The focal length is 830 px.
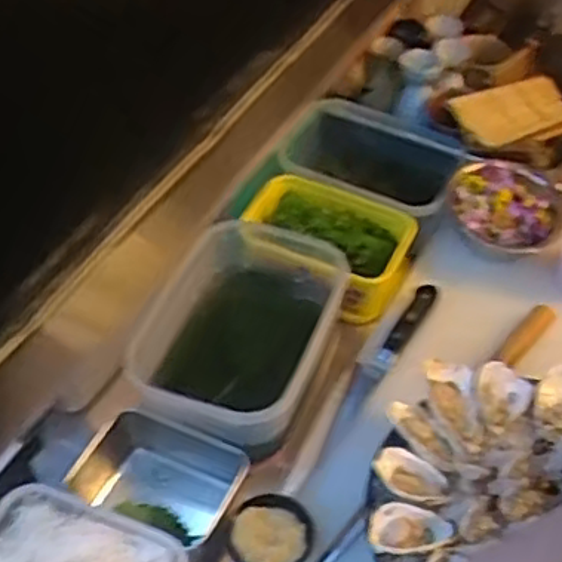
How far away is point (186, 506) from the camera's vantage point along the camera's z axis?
2.484 feet

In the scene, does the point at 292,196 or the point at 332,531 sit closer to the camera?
the point at 332,531

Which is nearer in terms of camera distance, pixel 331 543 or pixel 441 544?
pixel 441 544

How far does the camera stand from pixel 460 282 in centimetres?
88.1

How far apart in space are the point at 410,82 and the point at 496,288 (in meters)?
0.27

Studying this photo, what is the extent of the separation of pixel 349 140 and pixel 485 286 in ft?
0.82

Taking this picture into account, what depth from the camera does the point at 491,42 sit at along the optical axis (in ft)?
3.50

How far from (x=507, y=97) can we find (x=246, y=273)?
381 millimetres

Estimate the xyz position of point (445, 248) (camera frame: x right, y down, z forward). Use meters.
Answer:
(0.174, -0.034, 0.876)

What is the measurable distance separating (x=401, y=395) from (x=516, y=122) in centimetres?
35.9

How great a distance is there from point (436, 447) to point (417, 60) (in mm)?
498

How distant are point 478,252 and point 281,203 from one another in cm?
22.1

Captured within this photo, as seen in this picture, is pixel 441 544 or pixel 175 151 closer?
pixel 175 151

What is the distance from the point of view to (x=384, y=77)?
0.98m

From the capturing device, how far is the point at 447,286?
0.88 m

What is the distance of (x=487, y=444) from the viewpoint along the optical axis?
689 mm

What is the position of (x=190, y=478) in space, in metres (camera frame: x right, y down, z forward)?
(-0.085, 0.185, 0.775)

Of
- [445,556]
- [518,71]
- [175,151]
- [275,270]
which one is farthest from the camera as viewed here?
[518,71]

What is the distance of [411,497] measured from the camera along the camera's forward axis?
656 mm

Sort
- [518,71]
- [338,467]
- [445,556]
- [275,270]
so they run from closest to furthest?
[445,556]
[338,467]
[275,270]
[518,71]

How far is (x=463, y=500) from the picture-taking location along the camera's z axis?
64.3cm

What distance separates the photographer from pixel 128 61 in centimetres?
37.9

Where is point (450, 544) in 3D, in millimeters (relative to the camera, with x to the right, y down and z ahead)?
(132, 207, 625)
